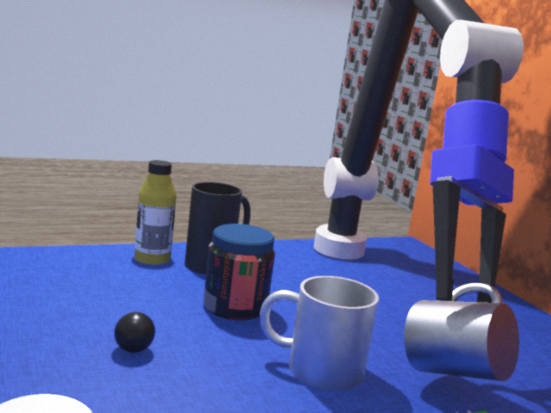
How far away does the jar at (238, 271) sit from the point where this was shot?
roughly 721 mm
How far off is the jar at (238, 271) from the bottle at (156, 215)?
roughly 188 mm
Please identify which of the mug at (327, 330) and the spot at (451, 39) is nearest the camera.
the mug at (327, 330)
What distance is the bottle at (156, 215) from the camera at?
roughly 856 mm
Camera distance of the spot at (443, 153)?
roughly 653 mm
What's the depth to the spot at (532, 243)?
roughly 909 mm
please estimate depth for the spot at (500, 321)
roughly 602 mm
